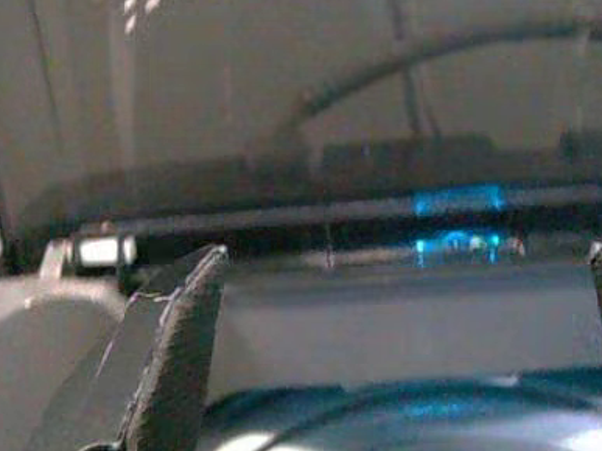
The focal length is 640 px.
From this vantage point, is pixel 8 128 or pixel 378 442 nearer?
pixel 8 128

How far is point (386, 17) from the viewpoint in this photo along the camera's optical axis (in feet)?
0.968

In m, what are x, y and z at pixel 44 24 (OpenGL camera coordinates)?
(-0.121, 0.096, -0.299)

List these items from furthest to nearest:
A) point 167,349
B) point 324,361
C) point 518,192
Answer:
point 324,361, point 518,192, point 167,349

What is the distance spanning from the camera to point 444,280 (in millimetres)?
318

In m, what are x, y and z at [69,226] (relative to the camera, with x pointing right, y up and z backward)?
(-0.122, 0.000, -0.340)

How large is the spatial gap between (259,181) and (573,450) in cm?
28.9

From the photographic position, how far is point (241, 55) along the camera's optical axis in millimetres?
306

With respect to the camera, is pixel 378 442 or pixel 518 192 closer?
pixel 518 192

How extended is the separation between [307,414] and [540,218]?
21.2 cm

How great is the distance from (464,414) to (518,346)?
122 mm

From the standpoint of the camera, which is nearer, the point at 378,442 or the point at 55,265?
the point at 55,265

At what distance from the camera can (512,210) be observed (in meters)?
0.306

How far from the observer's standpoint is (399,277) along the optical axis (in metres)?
0.320

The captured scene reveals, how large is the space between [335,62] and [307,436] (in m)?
0.255

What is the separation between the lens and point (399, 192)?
13.14 inches

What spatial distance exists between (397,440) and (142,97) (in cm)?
29.3

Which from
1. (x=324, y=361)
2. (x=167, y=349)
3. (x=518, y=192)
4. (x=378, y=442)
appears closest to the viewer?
(x=167, y=349)

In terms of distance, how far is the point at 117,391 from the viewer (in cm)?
7.4

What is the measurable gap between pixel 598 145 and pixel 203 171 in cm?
20.6

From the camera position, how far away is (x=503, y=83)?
30.7cm

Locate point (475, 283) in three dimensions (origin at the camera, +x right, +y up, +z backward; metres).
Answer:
(0.087, -0.029, -0.316)

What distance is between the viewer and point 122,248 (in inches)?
12.98
